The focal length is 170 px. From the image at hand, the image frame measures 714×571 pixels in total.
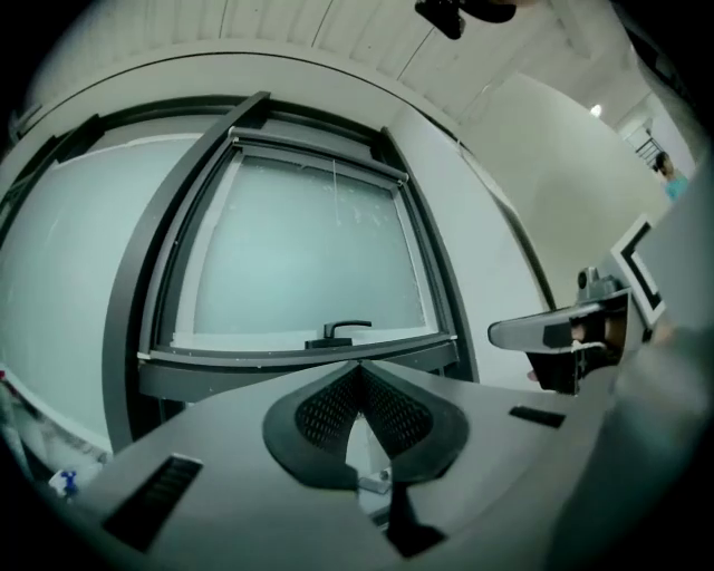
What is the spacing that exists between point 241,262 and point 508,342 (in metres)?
0.536

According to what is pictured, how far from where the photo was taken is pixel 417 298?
0.639 metres

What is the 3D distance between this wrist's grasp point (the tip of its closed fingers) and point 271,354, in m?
0.318

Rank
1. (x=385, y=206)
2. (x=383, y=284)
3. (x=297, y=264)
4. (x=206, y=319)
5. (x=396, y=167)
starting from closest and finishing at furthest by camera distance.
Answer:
(x=206, y=319) → (x=297, y=264) → (x=383, y=284) → (x=385, y=206) → (x=396, y=167)

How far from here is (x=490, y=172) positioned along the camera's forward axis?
0.437m

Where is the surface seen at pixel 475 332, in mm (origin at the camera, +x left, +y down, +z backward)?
(-400, 169, -495)

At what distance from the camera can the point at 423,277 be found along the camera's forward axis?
63.1 cm

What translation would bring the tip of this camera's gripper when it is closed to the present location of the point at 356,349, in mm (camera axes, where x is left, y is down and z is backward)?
(13, 118, -307)

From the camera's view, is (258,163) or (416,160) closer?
(258,163)

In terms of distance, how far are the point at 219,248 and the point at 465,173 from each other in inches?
34.52

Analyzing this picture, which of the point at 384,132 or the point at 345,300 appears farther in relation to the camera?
the point at 384,132

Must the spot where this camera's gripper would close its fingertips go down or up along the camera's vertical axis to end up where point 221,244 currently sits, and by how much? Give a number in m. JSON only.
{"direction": "up", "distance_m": 0.158}

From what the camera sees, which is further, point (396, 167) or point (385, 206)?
point (396, 167)

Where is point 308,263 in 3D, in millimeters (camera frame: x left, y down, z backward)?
(146, -58, -480)

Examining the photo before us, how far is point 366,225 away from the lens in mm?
620

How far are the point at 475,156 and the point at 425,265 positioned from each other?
48.5 cm

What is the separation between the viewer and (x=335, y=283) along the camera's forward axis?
0.501 m

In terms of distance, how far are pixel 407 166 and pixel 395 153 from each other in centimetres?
17.7

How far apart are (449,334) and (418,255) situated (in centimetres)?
32.3

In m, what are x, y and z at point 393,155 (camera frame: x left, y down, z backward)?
(-0.213, -0.783, -0.875)

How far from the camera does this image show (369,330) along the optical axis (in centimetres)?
49.7

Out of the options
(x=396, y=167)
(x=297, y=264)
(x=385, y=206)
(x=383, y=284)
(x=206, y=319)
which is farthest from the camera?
(x=396, y=167)

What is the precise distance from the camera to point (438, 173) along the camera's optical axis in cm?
64.6

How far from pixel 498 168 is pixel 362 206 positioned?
523 millimetres

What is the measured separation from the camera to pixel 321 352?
37.9 centimetres

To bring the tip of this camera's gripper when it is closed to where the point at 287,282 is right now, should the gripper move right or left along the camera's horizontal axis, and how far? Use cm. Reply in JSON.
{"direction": "left", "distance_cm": 20.1}

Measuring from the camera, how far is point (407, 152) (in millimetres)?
832
